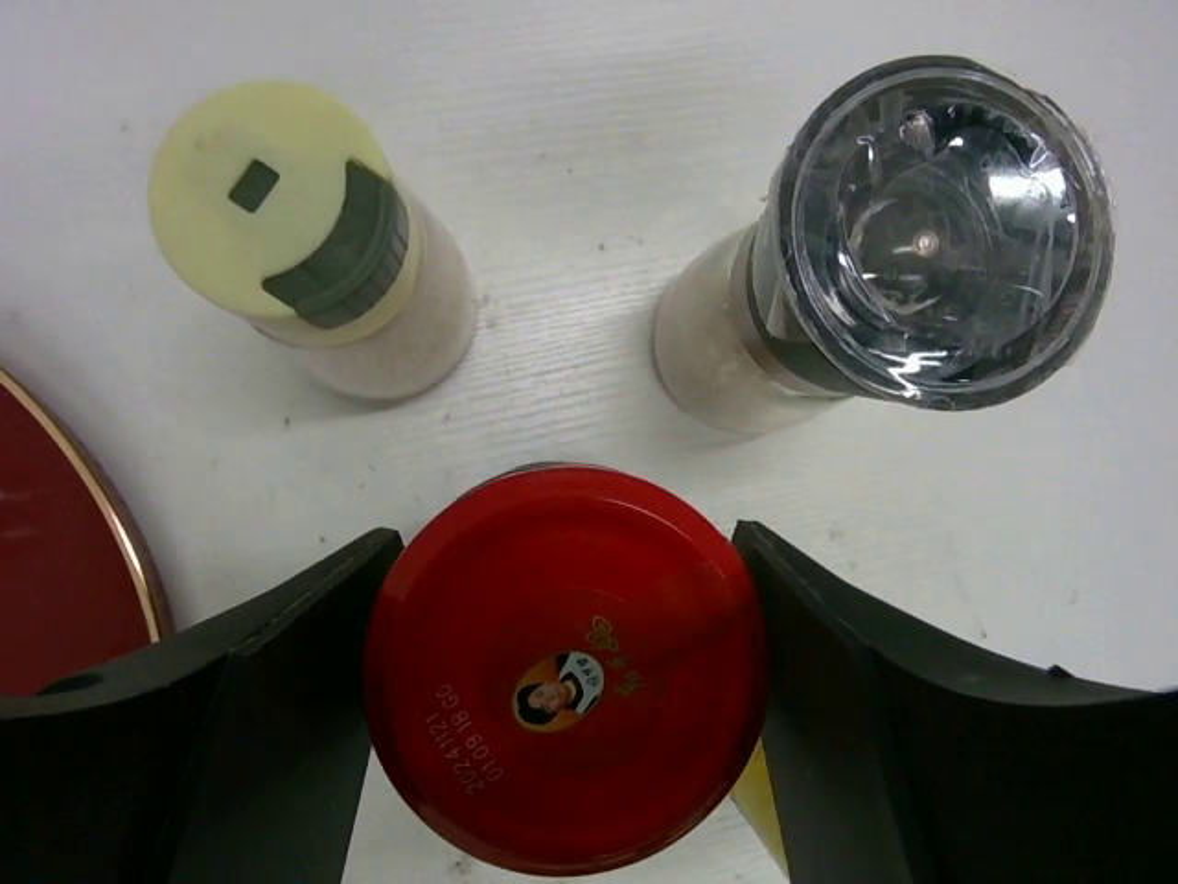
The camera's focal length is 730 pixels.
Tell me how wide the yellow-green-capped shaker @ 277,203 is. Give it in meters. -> 0.040 meters
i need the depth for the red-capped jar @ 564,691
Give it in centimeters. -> 10.8 centimeters
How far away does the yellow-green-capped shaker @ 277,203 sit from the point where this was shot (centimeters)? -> 13.9 centimeters
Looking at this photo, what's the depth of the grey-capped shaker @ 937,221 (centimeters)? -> 12.5 centimeters
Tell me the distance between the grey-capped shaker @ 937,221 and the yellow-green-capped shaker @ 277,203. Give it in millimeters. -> 122 millimeters
